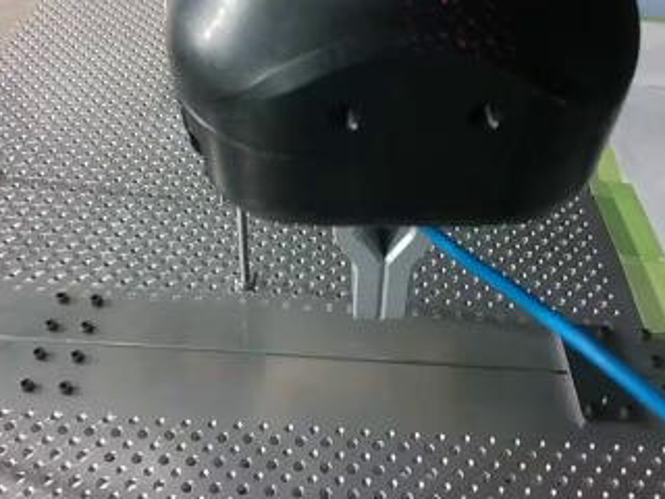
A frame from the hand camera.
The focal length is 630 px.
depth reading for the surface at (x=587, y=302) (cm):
61
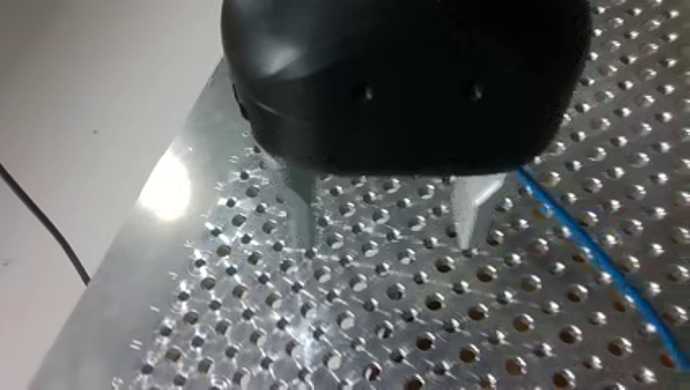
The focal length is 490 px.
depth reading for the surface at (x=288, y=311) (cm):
25
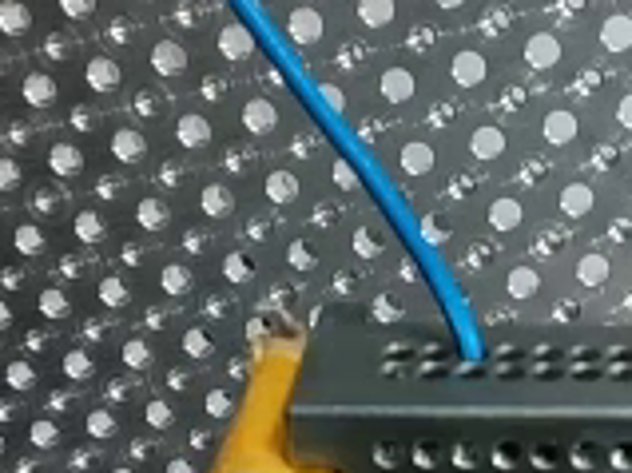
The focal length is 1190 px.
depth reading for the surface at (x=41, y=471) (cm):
39
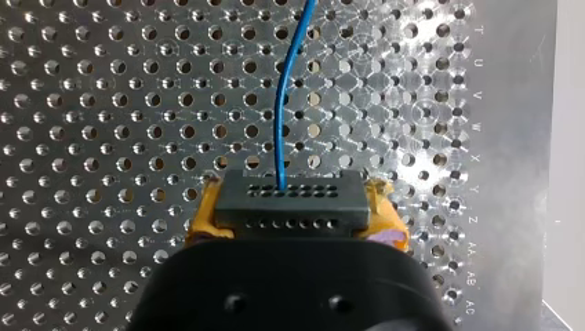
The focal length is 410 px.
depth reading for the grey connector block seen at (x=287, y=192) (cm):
12
